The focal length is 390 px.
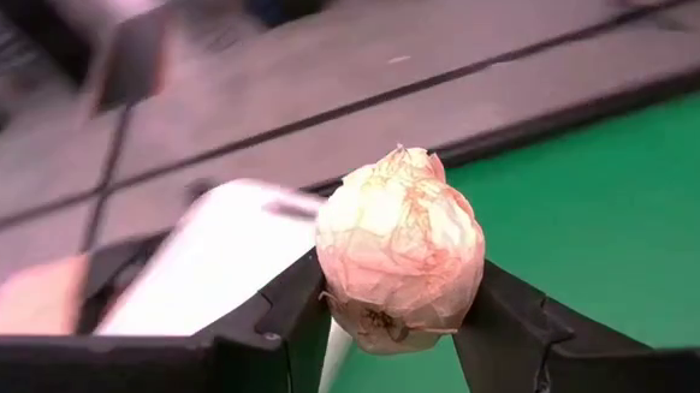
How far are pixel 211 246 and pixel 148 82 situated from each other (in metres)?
2.438

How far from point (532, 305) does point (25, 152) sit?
2865 millimetres

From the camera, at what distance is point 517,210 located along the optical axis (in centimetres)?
34.9

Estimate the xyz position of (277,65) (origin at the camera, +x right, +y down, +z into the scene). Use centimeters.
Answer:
(-40.7, -73.1, 215.9)

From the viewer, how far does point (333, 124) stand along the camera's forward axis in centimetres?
175.3

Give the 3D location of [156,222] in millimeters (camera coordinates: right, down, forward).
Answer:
(-805, 110, 1597)

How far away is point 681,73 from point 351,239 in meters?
0.470

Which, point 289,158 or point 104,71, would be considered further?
point 104,71

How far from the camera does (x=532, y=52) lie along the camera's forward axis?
5.886 feet

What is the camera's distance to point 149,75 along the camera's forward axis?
2.416 meters

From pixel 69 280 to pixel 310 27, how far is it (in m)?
2.266

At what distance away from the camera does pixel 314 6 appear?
2.494 meters

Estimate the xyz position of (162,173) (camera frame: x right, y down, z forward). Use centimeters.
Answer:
(-87.6, -10.7, 179.4)

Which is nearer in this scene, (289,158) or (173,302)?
(173,302)

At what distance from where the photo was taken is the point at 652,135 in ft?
1.216

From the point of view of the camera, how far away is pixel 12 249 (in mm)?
1690

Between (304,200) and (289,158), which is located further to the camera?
(289,158)

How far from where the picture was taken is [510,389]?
6.6cm

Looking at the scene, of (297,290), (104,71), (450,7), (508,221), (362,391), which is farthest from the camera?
(104,71)

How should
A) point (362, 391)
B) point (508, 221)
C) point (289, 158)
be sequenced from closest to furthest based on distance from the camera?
point (362, 391) → point (508, 221) → point (289, 158)

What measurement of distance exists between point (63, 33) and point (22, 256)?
5.758 feet

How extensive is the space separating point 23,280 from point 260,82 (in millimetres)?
1832

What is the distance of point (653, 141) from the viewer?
365 mm
